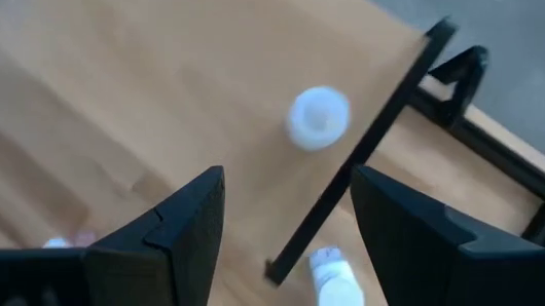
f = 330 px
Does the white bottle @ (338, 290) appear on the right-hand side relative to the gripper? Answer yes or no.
Yes.

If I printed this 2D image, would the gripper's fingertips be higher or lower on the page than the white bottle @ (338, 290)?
Higher.

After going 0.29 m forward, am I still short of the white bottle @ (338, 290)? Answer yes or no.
No.

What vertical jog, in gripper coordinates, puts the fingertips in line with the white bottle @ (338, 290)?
0.181 m down.

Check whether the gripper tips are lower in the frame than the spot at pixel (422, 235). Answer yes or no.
No.

